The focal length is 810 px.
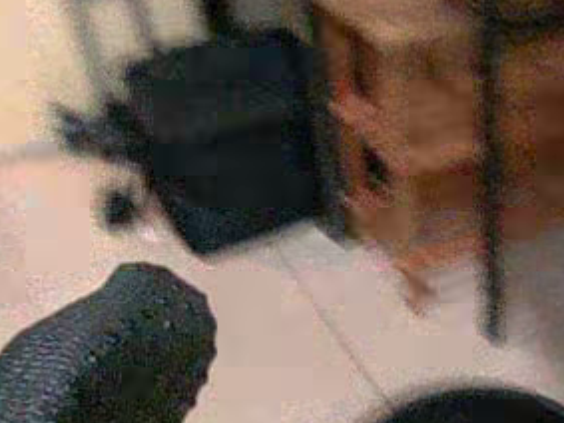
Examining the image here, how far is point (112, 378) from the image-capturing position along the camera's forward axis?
3.06 inches

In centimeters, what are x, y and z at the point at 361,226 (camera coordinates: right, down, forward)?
(13.3, 2.5, 131.5)

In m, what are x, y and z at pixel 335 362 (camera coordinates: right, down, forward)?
(0.078, 0.212, 1.128)

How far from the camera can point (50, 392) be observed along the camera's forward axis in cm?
7.1

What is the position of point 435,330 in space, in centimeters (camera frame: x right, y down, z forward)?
(22.4, 17.3, 114.9)

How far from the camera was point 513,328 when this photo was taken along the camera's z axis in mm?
1119

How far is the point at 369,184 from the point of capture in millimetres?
1309

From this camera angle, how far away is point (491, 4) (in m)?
0.856

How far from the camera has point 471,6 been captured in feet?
3.279

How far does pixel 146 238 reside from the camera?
146.8cm

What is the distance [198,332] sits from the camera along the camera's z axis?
0.332ft

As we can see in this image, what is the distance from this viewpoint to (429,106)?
1104mm
